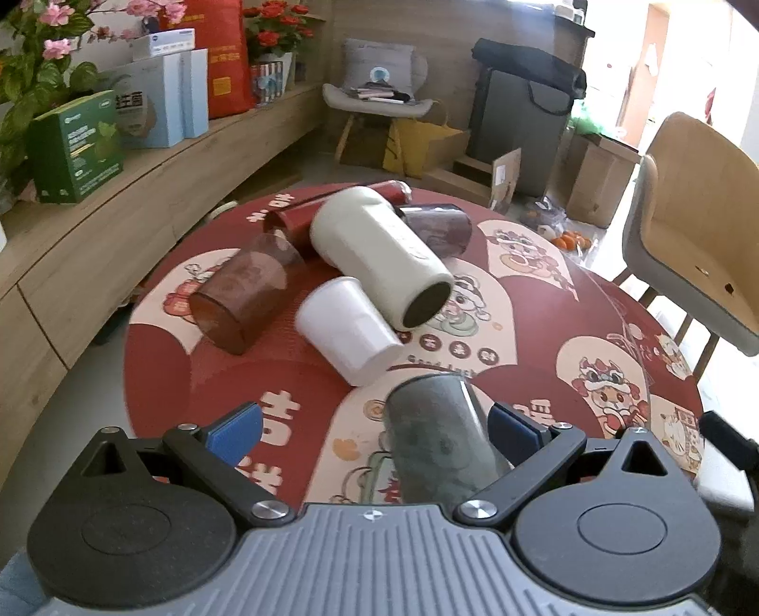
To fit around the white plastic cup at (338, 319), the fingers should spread 5 cm.
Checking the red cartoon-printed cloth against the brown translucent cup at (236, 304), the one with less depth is the brown translucent cup.
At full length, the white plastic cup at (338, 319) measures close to 8 cm.
